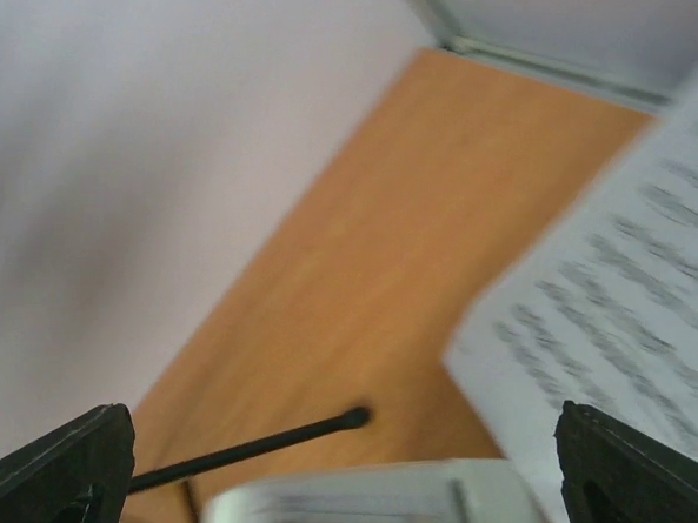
Estimate the distance from the camera to point column 177, row 165.
[1] 57.9 cm [2] 271.8 cm [3] 125.5 cm [4] 588.8 cm
1
What depth would a depth sensor at the camera report for point column 72, row 327?
[1] 133.4 cm [2] 587.0 cm [3] 63.6 cm [4] 279.9 cm
3
From the camera, how far is point column 598, row 25?
[1] 81.4 cm [2] 39.5 cm
2
